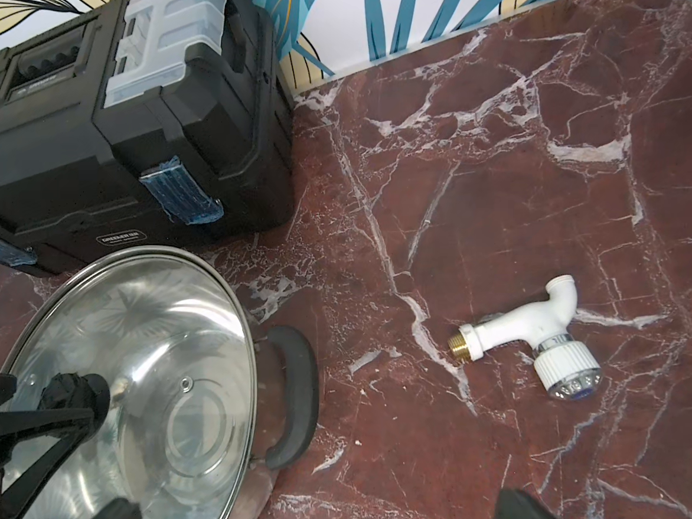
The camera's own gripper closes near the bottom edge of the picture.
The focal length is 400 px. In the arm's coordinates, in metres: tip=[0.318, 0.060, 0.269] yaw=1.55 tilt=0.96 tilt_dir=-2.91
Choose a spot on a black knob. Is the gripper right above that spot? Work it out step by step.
Black knob: pixel (73, 391)
Where the gripper would land: (424, 500)
Gap right in the picture ≈ -0.209 m
Gap up in the picture ≈ 0.060 m
Picture right, in the arm's axes = (cos(yaw), sin(yaw)) = (cos(1.55), sin(1.55)) = (0.021, 1.000)
Picture up, in the arm's axes = (-sin(yaw), cos(yaw)) = (-1.000, 0.021)
Move = gap right × picture right + gap up × picture up = -0.209 × (0.021, 1.000) + 0.060 × (-1.000, 0.021) = (-0.064, -0.208) m
New position = tip + move = (0.318, 0.060) + (-0.064, -0.208) = (0.254, -0.148) m
Distance to move = √((-0.064)² + (-0.208)²) = 0.218 m
Lined up (within 0.02 m)? 0.218 ≥ 0.02, so no
